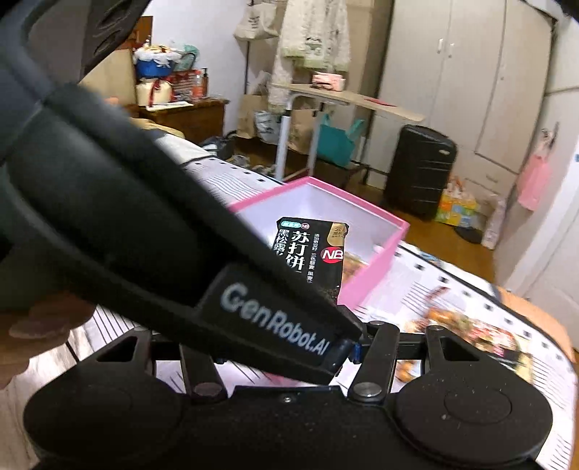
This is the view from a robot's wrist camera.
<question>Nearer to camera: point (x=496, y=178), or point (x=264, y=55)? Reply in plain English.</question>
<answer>Point (x=496, y=178) and point (x=264, y=55) differ in depth, and the closer of them is point (x=496, y=178).</answer>
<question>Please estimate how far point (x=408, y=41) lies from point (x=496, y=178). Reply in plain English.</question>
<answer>A straight line from point (x=408, y=41) to point (x=496, y=178) would be 986mm long.</answer>
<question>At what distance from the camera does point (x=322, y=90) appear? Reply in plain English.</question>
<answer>Point (x=322, y=90) is at a depth of 900mm.</answer>
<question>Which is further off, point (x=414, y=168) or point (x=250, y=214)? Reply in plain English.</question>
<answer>Of point (x=414, y=168) and point (x=250, y=214), the one with the larger depth is point (x=414, y=168).</answer>
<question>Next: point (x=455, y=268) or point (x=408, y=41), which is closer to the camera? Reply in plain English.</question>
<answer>Of point (x=455, y=268) and point (x=408, y=41), nearest the camera position is point (x=455, y=268).</answer>
